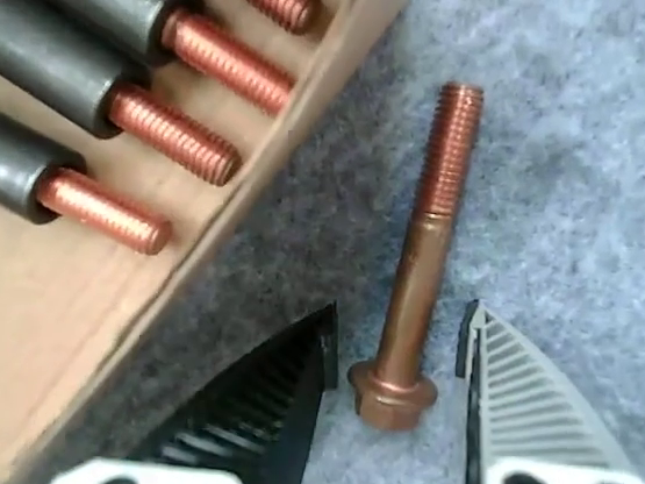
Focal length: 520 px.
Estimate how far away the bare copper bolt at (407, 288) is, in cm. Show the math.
True span ≈ 6.6 cm
Opposite edges: (385, 430), (436, 112)
Span in the image = √((436 − 385)² + (430 − 112)²) = 322 px
Depth = focal length × true span ÷ span in the image = 520 × 6.6 ÷ 322 = 10.7 cm
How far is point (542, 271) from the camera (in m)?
0.108
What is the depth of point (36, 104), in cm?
11.0
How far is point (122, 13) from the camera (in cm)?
9.5
